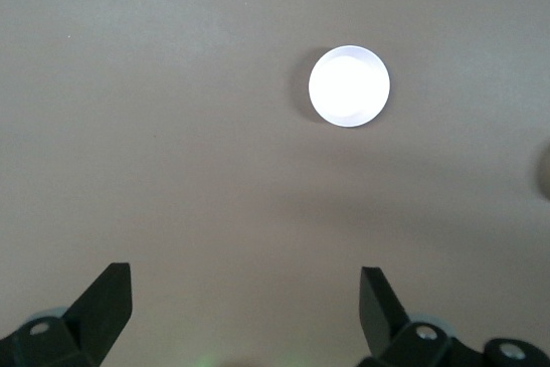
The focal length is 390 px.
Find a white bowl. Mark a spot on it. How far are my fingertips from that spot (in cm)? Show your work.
Where the fingertips would meet: at (246, 289), depth ~ 16.4 cm
White bowl: at (349, 86), depth ~ 61.5 cm
Forward = object depth - fingertip depth = 61.5 - 16.4 = 45.1 cm
Right of the fingertips ~ 13.5 cm
Down from the fingertips ~ -14.9 cm
Total distance = sqrt(forward**2 + right**2 + down**2) = sqrt(45.1**2 + 13.5**2 + (-14.9)**2) = 49.4 cm
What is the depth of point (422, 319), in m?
0.677
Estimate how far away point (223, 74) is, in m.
0.627
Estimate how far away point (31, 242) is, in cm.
67.9
